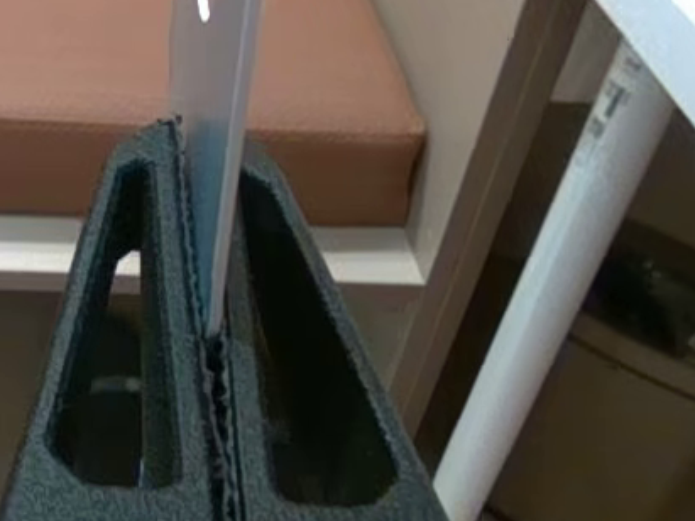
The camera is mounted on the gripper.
I'd like the distance from the camera to pixel (x=523, y=379). ~75.4 centimetres
I'd like to know how much farther the bin at (x=618, y=438) is than pixel (x=411, y=293) from where the camera is. ~25.7 centimetres
At what distance from the camera does pixel (x=318, y=31) appear? ~84.0 centimetres
Need to know the nearer one: pixel (x=433, y=27) or pixel (x=606, y=374). Pixel (x=433, y=27)
Tell me if pixel (x=536, y=109) is beyond 110 centimetres from the camera. Answer yes or no. No
So how far away from us is pixel (x=484, y=63) in this picture? ~70.8 centimetres
how far between the bin at (x=618, y=438) and pixel (x=411, y=293) ~34.6 centimetres
